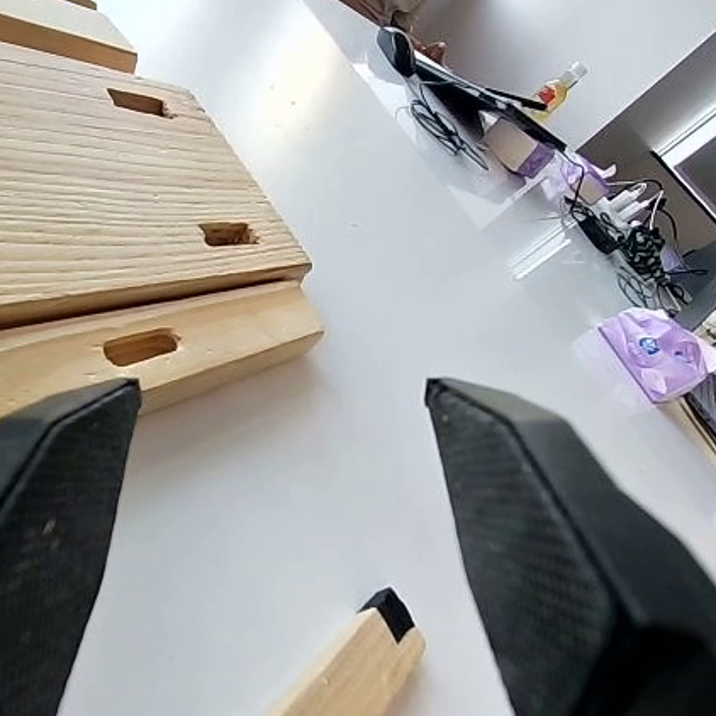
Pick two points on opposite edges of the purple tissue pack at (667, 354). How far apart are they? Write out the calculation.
Actual span ~ 11.8 cm
Edge pixels: (633, 309), (693, 388)
Apparent span = sqrt((693 - 633)**2 + (388 - 309)**2) = 99 px
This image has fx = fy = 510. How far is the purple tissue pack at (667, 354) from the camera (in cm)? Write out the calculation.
Distance = focal length * actual span / apparent span = 510 * 11.8 / 99 = 60.8 cm
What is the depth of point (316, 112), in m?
0.482
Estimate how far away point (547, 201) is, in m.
1.003
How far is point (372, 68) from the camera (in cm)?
73.1
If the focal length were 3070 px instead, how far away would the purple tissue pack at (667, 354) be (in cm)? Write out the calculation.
Distance = focal length * actual span / apparent span = 3070 * 11.8 / 99 = 365.9 cm
